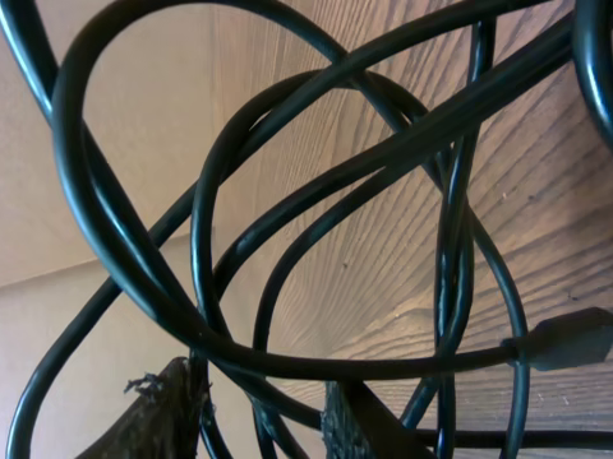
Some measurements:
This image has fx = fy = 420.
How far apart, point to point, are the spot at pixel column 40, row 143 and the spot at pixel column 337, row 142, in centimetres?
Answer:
44.5 cm
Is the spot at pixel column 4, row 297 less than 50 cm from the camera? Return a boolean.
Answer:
false
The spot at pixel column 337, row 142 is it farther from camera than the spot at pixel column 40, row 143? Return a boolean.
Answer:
false
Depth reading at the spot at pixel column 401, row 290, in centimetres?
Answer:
27.4 cm
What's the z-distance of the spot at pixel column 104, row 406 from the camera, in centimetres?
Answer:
82.8 cm
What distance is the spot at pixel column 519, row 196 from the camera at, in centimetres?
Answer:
17.1 cm
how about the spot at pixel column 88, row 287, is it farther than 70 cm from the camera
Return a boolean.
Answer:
true
